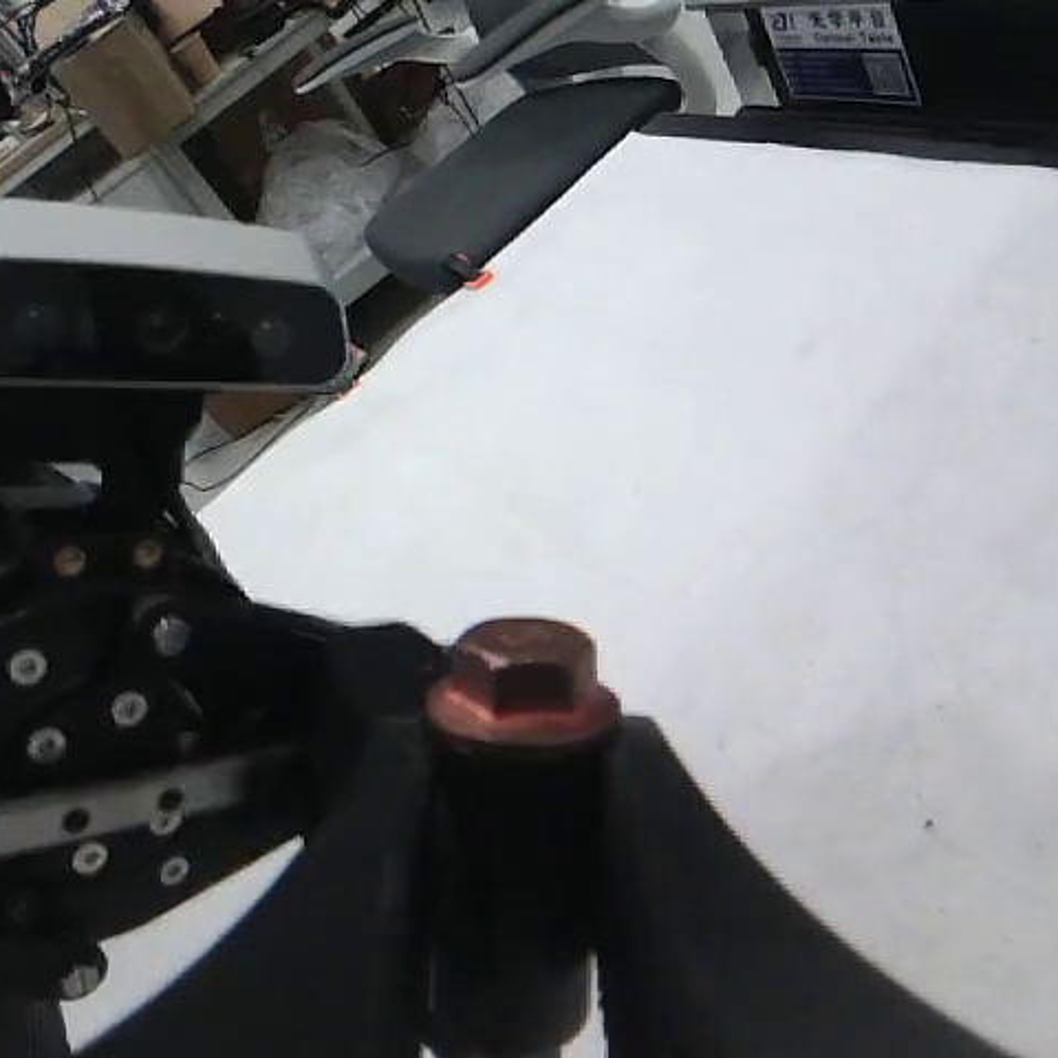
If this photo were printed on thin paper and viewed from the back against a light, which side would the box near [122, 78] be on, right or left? right
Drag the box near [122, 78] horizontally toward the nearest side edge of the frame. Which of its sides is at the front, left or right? left
